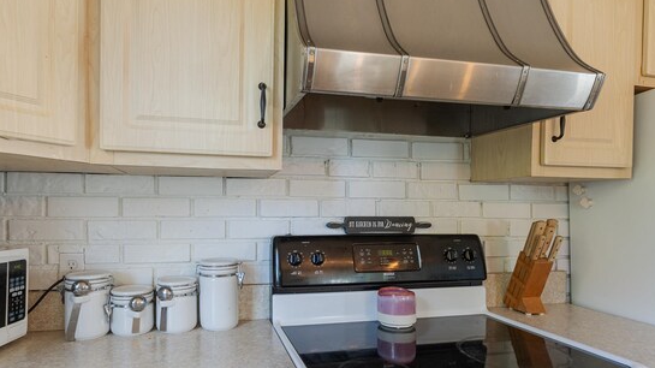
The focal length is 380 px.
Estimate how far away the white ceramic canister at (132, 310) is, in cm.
115.6
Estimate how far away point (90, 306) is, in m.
1.118
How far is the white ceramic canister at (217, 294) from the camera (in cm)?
121.6
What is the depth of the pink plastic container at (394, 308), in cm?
122.1
